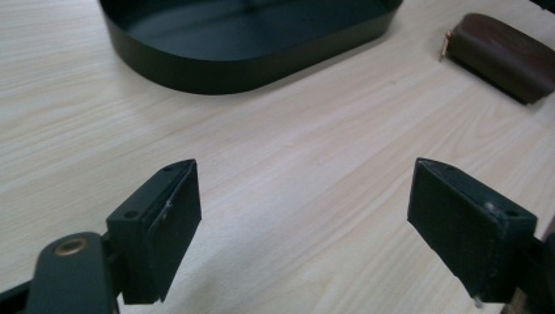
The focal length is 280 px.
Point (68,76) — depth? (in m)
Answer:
Maybe 0.184 m.
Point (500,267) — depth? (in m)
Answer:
Maybe 0.064 m.
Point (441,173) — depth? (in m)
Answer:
Maybe 0.083 m.
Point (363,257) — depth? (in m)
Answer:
Maybe 0.151 m.
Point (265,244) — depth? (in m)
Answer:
Maybe 0.146 m.
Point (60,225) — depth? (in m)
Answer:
Maybe 0.133 m.
